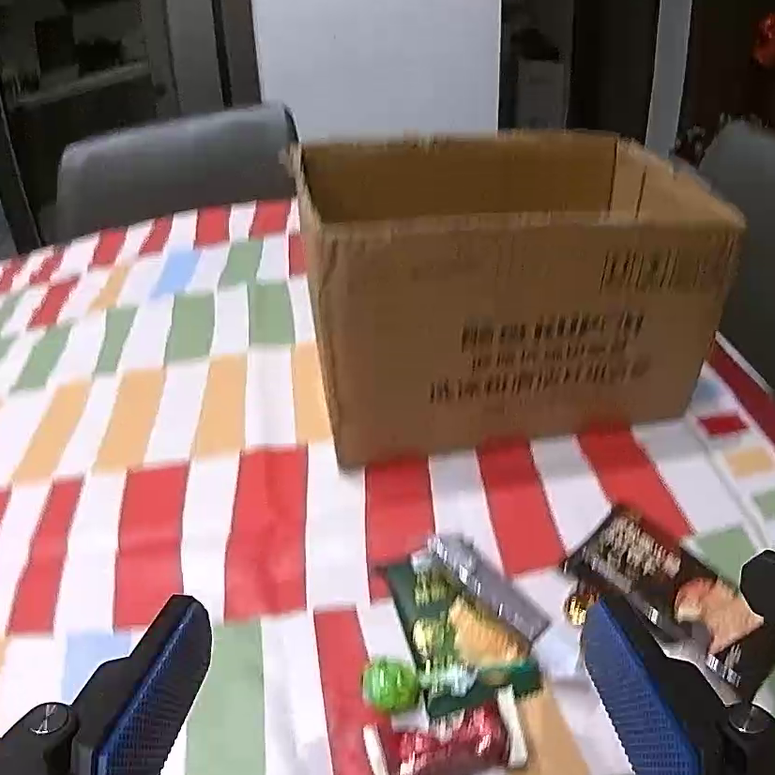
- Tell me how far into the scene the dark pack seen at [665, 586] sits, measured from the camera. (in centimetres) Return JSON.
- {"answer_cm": 25.3}
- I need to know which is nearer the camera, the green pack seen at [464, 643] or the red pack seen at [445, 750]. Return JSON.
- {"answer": "red pack"}
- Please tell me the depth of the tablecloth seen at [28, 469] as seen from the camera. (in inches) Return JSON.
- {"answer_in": 13.5}
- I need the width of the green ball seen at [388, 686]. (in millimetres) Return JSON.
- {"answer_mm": 25}
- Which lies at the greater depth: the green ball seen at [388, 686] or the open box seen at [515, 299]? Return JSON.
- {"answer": "open box"}
